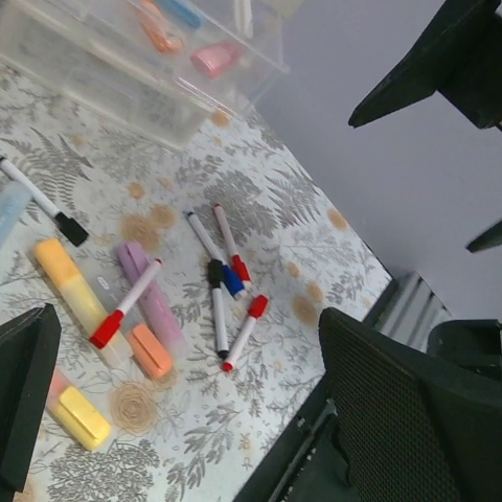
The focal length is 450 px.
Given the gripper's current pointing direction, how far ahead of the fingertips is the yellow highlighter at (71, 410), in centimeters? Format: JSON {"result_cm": 4}
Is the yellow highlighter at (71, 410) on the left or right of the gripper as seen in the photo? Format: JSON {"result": "left"}
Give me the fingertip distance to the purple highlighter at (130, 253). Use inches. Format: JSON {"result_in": 11}
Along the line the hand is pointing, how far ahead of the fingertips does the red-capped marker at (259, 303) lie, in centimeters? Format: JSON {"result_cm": 19}
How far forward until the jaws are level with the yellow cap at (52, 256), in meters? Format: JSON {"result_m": 0.15}
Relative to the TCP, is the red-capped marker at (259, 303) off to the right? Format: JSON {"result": true}
